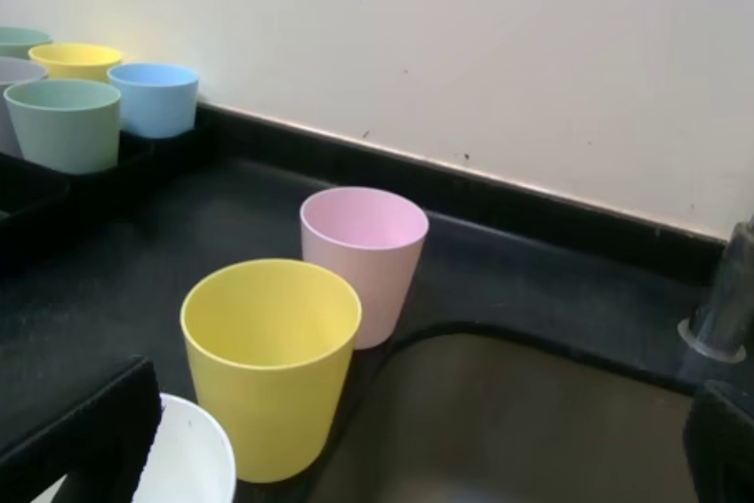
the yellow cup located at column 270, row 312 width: 6.7 cm
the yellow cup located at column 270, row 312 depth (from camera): 28.3 cm
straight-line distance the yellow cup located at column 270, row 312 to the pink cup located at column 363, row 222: 9.8 cm
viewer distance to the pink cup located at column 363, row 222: 36.0 cm
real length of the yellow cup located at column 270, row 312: 10.1 cm
